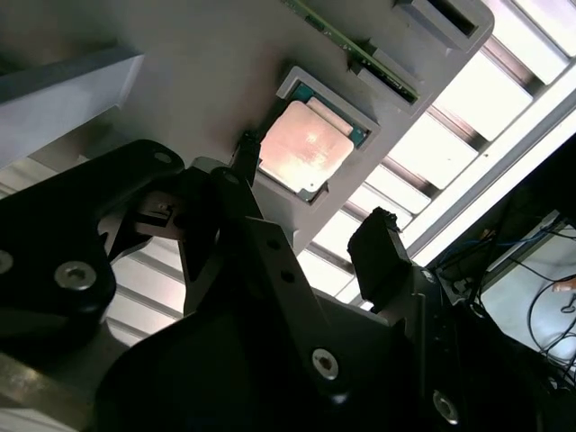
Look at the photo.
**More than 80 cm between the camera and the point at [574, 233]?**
yes

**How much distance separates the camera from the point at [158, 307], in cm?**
29.1 cm

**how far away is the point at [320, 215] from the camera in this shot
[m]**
0.235 m

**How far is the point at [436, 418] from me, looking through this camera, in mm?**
64 mm

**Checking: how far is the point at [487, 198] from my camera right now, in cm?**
23.3 cm

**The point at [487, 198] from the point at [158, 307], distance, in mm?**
258 mm

